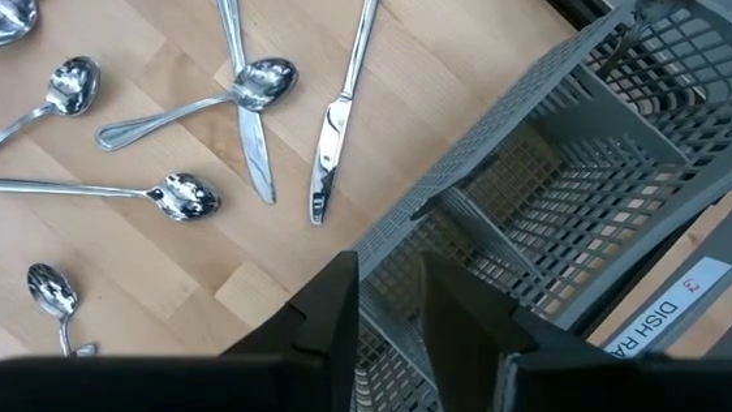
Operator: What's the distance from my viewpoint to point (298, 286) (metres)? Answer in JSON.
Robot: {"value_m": 0.369}
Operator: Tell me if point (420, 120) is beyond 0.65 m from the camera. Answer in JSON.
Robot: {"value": false}
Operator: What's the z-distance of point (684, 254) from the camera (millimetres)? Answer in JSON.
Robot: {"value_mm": 383}
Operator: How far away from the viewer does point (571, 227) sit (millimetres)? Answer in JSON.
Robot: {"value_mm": 288}
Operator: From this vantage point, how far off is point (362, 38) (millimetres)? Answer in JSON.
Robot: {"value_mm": 357}
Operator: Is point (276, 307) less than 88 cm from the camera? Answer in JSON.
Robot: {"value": true}
